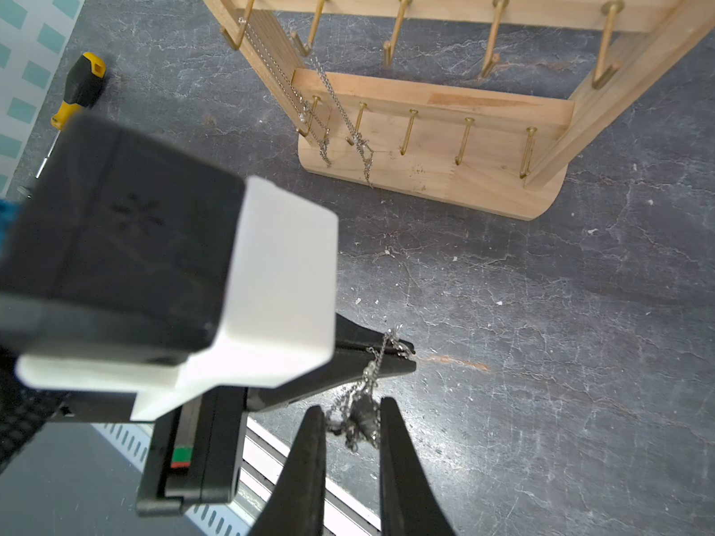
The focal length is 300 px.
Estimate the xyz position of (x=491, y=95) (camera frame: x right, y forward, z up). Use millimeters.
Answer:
(88, 199, 107)

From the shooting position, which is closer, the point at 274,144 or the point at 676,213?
the point at 676,213

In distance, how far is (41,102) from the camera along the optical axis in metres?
0.486

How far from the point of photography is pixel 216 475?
0.330ft

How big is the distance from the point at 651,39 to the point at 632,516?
311 mm

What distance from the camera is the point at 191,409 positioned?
0.104 metres

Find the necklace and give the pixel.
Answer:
(362,420)

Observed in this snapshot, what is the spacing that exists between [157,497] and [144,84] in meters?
0.475

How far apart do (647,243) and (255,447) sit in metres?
0.406

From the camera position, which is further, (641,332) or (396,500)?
(641,332)

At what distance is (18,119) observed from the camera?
468 mm

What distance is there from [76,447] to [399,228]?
47.4 centimetres

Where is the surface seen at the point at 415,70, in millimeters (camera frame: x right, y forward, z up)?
(59, 307, 190)

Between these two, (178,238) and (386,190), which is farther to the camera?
(386,190)

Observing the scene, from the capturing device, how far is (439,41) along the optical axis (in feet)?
0.993

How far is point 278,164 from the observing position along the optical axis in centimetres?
33.6

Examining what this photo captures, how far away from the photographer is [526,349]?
0.887ft

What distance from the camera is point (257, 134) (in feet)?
1.130
